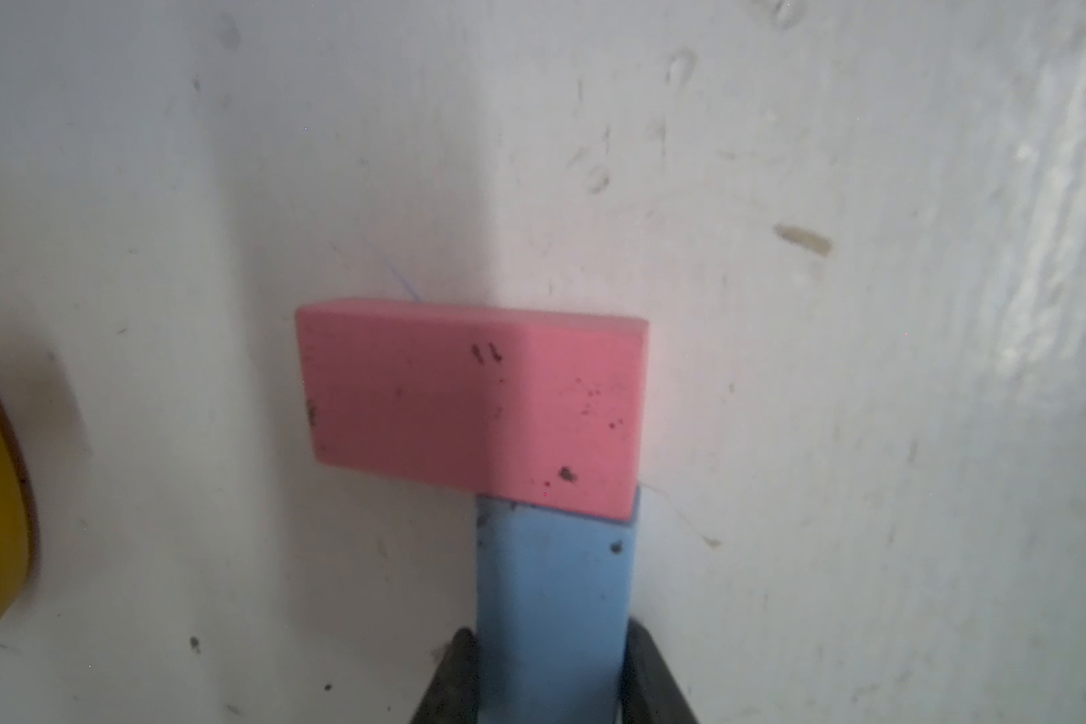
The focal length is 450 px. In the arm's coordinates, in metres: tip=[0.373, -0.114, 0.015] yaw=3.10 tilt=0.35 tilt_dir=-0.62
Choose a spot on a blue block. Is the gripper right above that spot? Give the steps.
Blue block: at (553, 568)
Spot straight below the gripper: (550, 644)
Error right in the image ≈ 0.003 m
Error up in the image ≈ 0.025 m
Image right, in the arm's axes = (cos(yaw), sin(yaw)) = (cos(3.10), sin(3.10)) = (-0.999, 0.042)
Image up, in the arm's axes = (-sin(yaw), cos(yaw)) = (-0.042, -0.999)
Move = error right * image right + error up * image up = 0.003 * (-0.999, 0.042) + 0.025 * (-0.042, -0.999) = (-0.004, -0.025) m
Goal = tip + move = (0.373, -0.114) + (-0.004, -0.025) = (0.369, -0.139) m
Length of the move = sqrt((-0.004)^2 + (-0.025)^2) = 0.025 m
Lined up (within 0.02 m)? 0.025 >= 0.02, so no
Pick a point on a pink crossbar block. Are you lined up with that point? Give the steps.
Pink crossbar block: at (473, 403)
Spot straight below the gripper: (550, 644)
Error right in the image ≈ -0.010 m
Error up in the image ≈ 0.052 m
Image right, in the arm's axes = (cos(yaw), sin(yaw)) = (cos(3.10), sin(3.10)) = (-0.999, 0.042)
Image up, in the arm's axes = (-sin(yaw), cos(yaw)) = (-0.042, -0.999)
Move = error right * image right + error up * image up = -0.010 * (-0.999, 0.042) + 0.052 * (-0.042, -0.999) = (0.008, -0.052) m
Goal = tip + move = (0.373, -0.114) + (0.008, -0.052) = (0.381, -0.166) m
Length of the move = sqrt(0.008^2 + (-0.052)^2) = 0.053 m
Lined up (within 0.02 m)? 0.053 >= 0.02, so no
